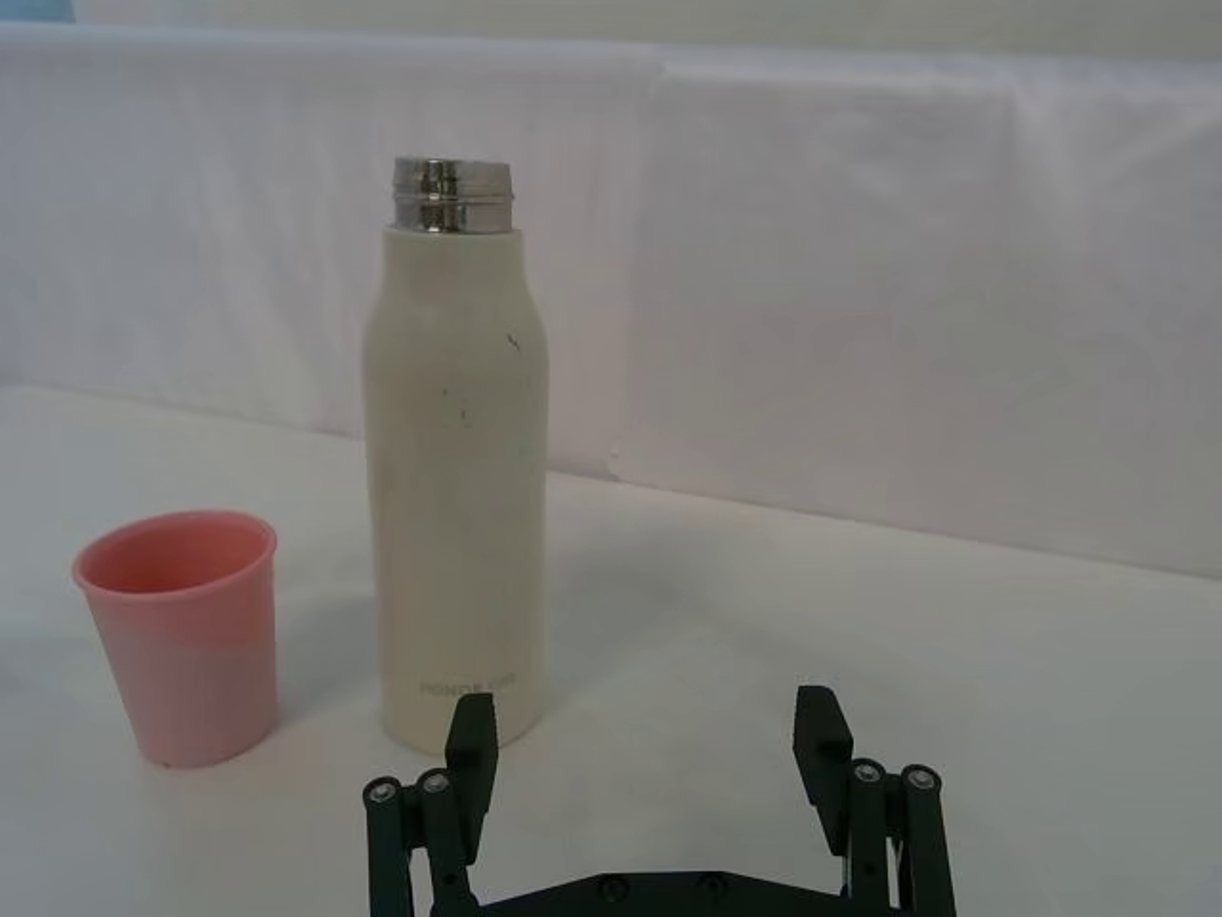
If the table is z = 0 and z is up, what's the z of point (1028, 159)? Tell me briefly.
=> Its height is 9.7 in.
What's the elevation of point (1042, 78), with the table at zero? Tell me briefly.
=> It's 11.3 in up.
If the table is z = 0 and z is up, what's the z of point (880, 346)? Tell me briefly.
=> Its height is 5.1 in.
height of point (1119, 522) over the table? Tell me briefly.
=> Its height is 1.2 in.
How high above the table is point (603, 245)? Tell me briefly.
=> Its height is 7.0 in.
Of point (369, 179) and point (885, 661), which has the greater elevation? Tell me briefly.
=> It's point (369, 179).
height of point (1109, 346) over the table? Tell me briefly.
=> It's 5.7 in up.
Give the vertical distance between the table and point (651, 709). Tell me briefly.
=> It's 0.0 in up.
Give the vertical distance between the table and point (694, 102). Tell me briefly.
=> It's 10.6 in up.
